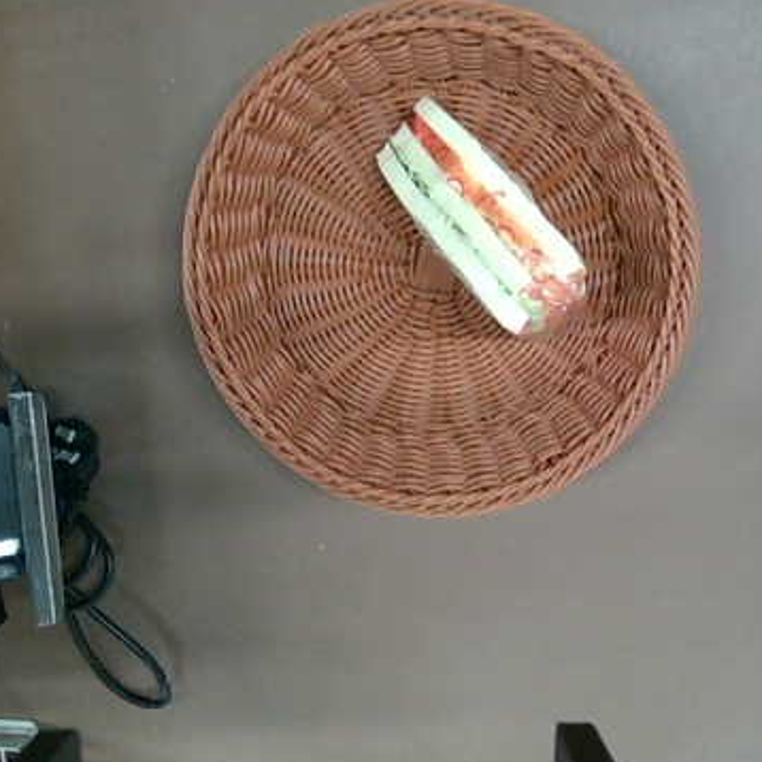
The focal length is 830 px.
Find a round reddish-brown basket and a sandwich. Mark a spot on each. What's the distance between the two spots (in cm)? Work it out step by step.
Round reddish-brown basket: at (303, 318), depth ≈ 52.0 cm
Sandwich: at (479, 218), depth ≈ 42.0 cm
Offset in the image plane ≈ 11.3 cm
Depth offset = 52.0 − 42.0 = 10.0 cm
Total distance = √(offset in the image plane² + depth offset²) = √(11.3² + 10.0²) = 15.1 cm
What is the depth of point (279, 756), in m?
0.641
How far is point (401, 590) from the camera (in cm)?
59.3
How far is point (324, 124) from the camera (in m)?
0.485
